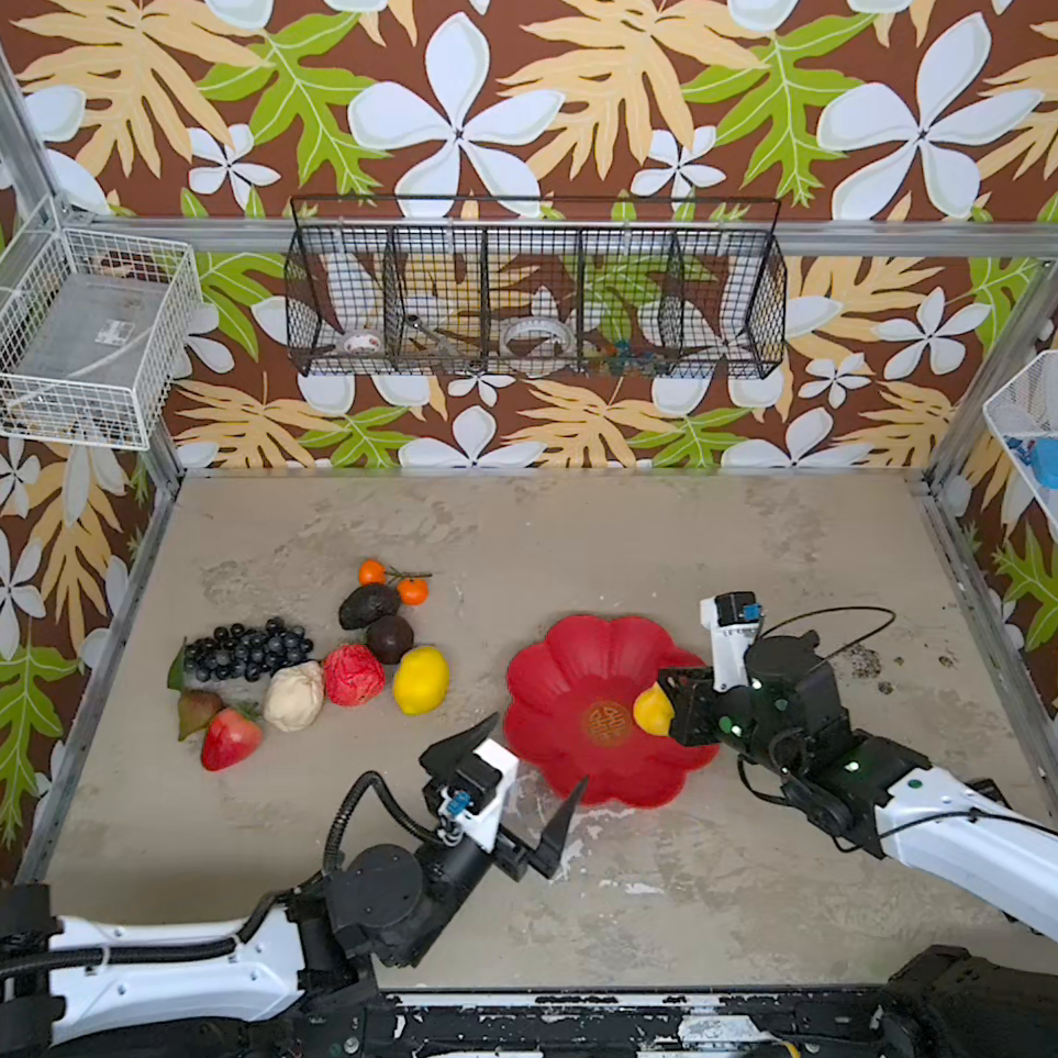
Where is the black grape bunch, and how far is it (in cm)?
(233, 652), 97.4 cm
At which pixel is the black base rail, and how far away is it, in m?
(832, 1037), 0.763 m
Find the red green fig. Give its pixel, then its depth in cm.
(197, 706), 93.4 cm
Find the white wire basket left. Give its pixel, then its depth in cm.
(81, 336), 86.9 cm
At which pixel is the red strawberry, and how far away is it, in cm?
(232, 736), 91.3 cm
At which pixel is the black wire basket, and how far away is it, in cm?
(698, 282), 98.1 cm
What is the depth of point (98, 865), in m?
0.865
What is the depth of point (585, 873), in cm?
86.1
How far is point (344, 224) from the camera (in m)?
0.928
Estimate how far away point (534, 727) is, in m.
0.939
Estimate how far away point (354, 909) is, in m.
0.554
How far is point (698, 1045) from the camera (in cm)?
76.6
